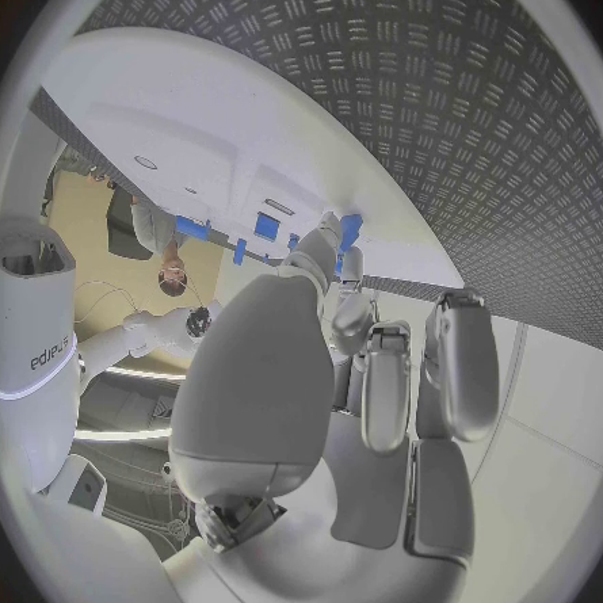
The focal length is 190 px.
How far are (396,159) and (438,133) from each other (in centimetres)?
2.5

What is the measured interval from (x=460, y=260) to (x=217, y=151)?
193mm

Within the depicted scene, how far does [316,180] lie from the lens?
104mm

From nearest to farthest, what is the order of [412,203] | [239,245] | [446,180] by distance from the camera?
[446,180], [412,203], [239,245]

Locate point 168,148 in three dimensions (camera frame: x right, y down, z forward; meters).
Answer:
(-0.089, -0.080, 0.087)

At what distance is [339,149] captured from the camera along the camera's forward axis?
74 mm

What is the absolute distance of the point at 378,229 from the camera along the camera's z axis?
132 mm

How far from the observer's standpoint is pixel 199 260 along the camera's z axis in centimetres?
186.6

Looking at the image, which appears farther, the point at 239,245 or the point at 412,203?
the point at 239,245

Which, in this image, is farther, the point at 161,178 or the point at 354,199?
the point at 161,178

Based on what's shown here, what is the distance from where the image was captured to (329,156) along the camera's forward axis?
80 mm

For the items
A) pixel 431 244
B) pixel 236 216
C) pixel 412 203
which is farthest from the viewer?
pixel 236 216

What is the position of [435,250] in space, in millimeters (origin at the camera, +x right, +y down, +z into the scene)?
(106, -33, 120)

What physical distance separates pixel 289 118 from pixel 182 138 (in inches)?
2.65

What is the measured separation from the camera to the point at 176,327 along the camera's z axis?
0.430 meters

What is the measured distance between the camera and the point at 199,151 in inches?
3.46

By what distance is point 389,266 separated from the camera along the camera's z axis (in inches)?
7.81

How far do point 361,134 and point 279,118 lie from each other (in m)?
0.037

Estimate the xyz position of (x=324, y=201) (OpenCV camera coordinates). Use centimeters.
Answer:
(1.6, -5.7, 12.2)

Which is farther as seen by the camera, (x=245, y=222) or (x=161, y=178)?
(x=245, y=222)

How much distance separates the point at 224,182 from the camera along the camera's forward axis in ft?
0.400

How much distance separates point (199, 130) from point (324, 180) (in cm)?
7.8
